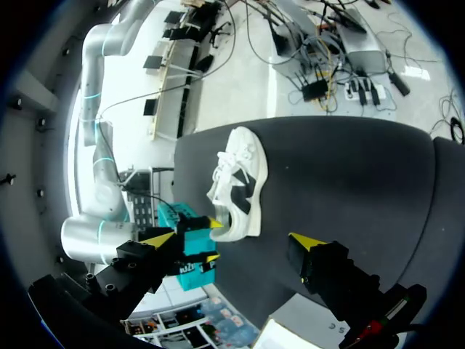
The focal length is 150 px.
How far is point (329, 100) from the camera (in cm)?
72.9
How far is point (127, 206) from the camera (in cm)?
249.7
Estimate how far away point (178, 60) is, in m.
2.74
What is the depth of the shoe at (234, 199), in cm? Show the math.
True size ~ 27.7 cm
Edges: (229, 241), (245, 127)
Size in pixels = sqrt((245 - 229)**2 + (241 - 127)**2) = 115 px
Depth = focal length * true size / size in pixels = 150 * 27.7 / 115 = 36.1 cm
